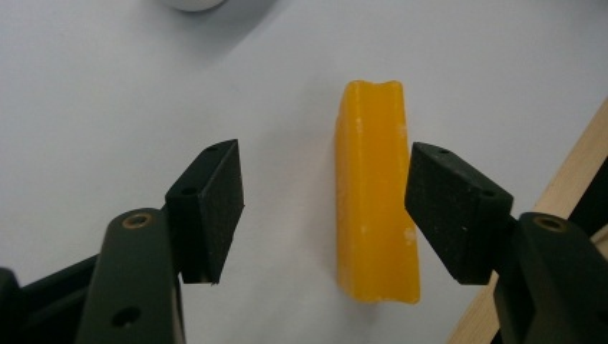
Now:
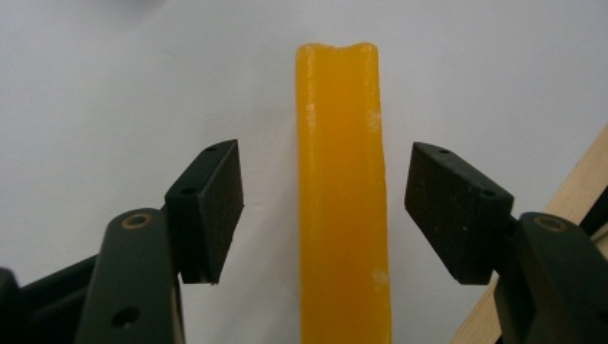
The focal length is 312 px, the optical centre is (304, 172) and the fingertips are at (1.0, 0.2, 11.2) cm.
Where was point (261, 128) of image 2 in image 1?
[303, 146]
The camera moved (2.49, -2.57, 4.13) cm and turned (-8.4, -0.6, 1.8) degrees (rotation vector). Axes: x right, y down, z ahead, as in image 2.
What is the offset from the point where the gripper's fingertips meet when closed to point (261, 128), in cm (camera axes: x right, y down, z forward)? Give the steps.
In image 1: (303, 146)
Lens distortion: small
Corrected for the turn = (303, 146) rotated by (8.4, 0.6, -1.8) degrees = (305, 99)
Parallax in x = 305 - 261 = 44 px
Pixels from centre = 305 - 304 = 1 px
Depth = (focal length * move right - pixels from centre * move ahead) / parallax = (312 * 2.49 - 1 * 4.13) / 44 = (776.88 - 4.13) / 44 = 772.75 / 44 = 17.6 cm
Right of the camera = (x - centre x) * depth / focal length = (261 - 304) * 17.6 / 312 = -2.4 cm
Down from the camera = (y - centre y) * depth / focal length = (128 - 172) * 17.6 / 312 = -2.5 cm
From the fingertips = (right, down, depth) - fingertips = (-2.4, -2.5, 17.6) - (1.0, 0.2, 11.2) = (-3.4, -2.7, 6.4) cm
Between the fingers? no
